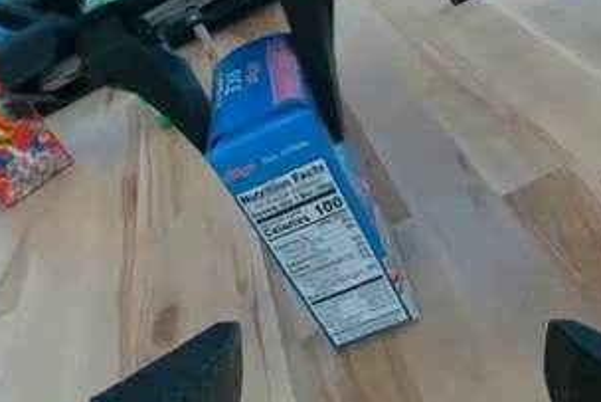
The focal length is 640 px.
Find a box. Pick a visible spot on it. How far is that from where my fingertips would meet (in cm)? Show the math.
Where the fingertips would meet: at (402, 344), depth ≈ 10.9 cm
Box: at (277, 159), depth ≈ 23.2 cm
Ahead = object depth - fingertip depth = 23.2 - 10.9 = 12.3 cm
Right of the fingertips ≈ -3.3 cm
Down from the fingertips ≈ -4.6 cm
Straight-line distance = √(ahead² + right² + down²) = √(12.3² + (-3.3)² + (-4.6)²) = 13.5 cm
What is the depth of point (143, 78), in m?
0.258
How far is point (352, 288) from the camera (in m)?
0.276
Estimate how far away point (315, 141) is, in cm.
22.9
